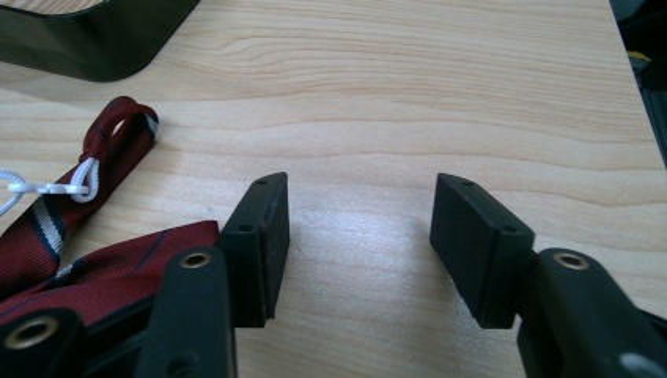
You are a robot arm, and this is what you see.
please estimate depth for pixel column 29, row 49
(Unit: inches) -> around 5.4 in
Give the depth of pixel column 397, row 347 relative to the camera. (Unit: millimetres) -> around 95 mm
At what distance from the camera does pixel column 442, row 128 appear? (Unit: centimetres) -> around 13.2 cm
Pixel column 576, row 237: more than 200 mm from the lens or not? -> nope
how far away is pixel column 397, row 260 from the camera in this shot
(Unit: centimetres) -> around 10.6 cm
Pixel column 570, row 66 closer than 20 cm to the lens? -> yep
